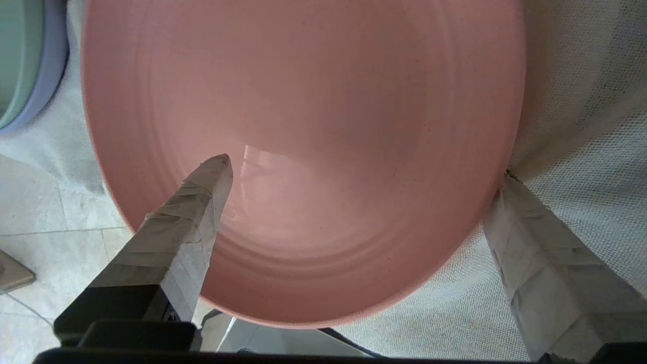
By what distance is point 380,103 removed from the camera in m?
0.127

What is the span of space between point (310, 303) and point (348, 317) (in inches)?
0.84

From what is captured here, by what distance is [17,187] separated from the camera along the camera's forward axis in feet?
3.947

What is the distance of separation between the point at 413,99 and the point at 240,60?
80 mm

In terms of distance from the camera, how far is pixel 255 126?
0.492 ft

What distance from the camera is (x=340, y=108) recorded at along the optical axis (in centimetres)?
13.3

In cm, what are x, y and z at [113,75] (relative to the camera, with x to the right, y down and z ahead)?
(-10.3, -5.4, 15.9)

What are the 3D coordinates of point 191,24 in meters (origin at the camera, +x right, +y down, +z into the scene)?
(-0.064, -0.077, 0.156)

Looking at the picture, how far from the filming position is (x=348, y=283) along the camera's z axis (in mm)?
132

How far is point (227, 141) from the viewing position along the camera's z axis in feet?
0.517

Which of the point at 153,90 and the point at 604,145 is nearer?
the point at 604,145

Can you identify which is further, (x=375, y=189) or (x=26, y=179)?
(x=26, y=179)

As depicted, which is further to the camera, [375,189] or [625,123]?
[375,189]

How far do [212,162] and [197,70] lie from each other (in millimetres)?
57

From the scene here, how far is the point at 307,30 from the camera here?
0.431 feet

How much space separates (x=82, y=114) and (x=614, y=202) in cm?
28.0

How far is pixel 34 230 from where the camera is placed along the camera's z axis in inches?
47.30

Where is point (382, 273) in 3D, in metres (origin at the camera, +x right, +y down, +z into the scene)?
(0.022, 0.034, 0.124)

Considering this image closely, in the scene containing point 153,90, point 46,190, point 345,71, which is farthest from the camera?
point 46,190

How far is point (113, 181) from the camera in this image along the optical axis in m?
0.161

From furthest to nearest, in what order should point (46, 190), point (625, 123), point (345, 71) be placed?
1. point (46, 190)
2. point (345, 71)
3. point (625, 123)

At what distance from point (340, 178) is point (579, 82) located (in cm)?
8.6

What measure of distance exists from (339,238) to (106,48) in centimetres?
14.2
